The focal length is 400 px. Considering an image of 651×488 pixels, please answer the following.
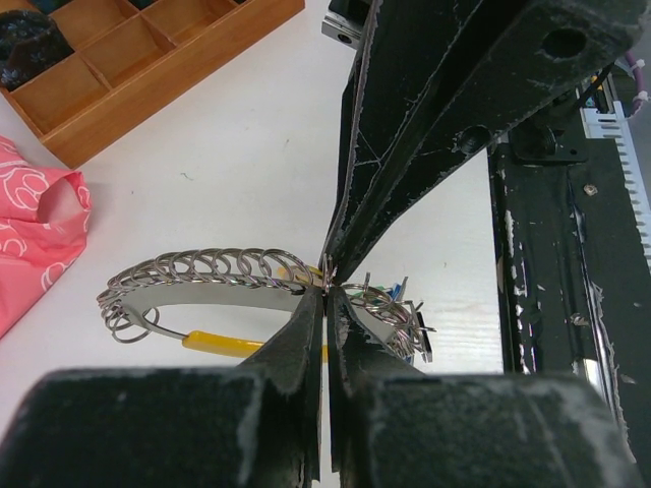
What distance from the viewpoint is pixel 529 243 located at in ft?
1.157

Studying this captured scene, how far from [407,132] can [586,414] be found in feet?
0.294

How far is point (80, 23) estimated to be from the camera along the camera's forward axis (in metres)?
0.480

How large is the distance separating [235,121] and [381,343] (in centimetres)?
39.8

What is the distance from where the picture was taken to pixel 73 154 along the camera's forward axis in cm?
41.2

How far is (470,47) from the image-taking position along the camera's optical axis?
0.280ft

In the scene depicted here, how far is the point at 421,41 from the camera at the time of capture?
0.284 feet

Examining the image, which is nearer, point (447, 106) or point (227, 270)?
point (447, 106)

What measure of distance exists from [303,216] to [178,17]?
12.34 inches

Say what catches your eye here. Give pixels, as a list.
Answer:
- keyring (203, 272)

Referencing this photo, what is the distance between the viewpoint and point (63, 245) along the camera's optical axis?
1.219 feet

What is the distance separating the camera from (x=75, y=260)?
0.381 m

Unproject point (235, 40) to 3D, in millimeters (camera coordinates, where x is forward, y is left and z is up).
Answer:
(462, 113, 238)

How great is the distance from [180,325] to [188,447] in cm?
34.4

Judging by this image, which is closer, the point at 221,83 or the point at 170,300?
the point at 170,300

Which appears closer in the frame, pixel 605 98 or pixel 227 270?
pixel 227 270

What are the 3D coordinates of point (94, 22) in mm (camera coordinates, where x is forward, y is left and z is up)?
(487, 295, 274)

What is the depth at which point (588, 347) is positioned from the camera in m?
0.313
